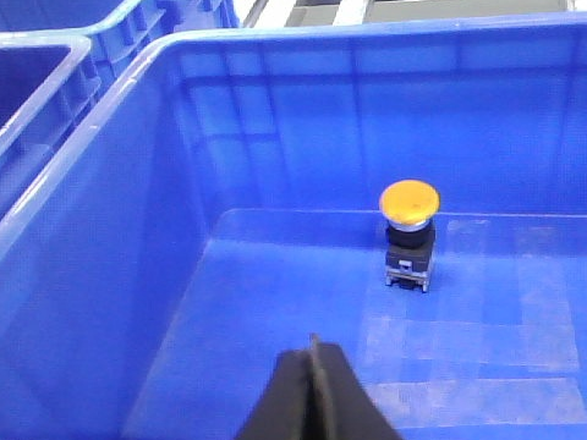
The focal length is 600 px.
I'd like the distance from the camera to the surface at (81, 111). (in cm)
Approx. 43.3 cm
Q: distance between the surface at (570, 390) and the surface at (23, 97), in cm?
Approx. 45.2 cm
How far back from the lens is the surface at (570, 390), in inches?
Approx. 14.5 in
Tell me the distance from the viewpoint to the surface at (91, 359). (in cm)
Approx. 34.8 cm
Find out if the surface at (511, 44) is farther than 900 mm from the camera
No
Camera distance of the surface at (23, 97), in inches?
Approx. 19.3 in
